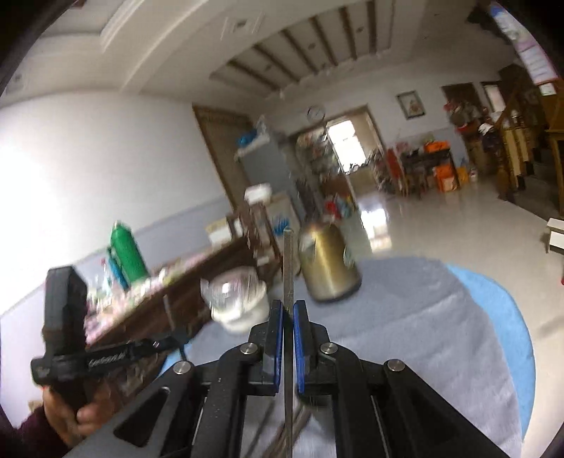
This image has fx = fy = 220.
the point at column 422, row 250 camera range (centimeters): 172.6
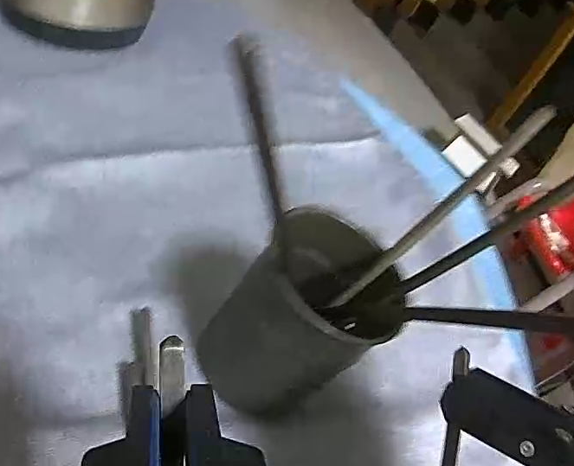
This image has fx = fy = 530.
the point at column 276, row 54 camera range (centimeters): 61.3
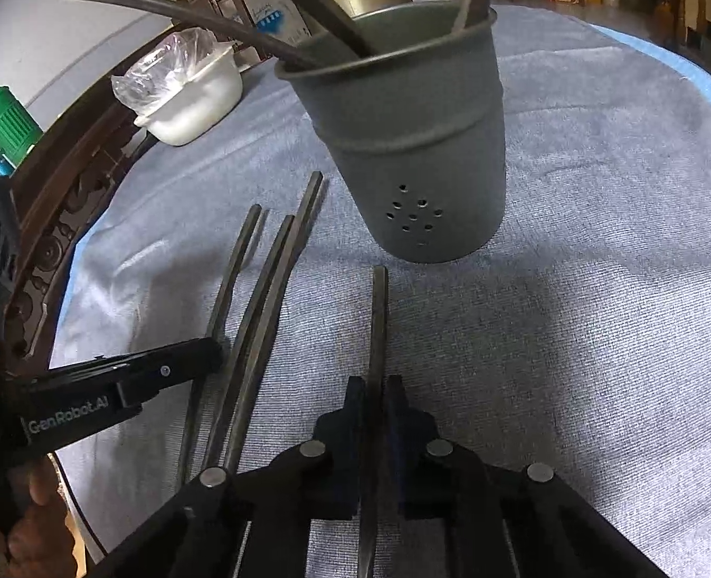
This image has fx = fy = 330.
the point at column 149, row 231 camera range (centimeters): 28.8
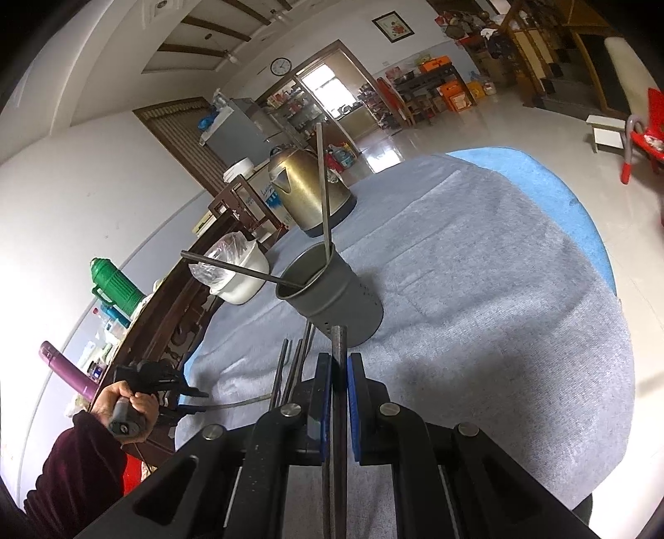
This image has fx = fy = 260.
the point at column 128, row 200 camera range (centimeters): 145.9
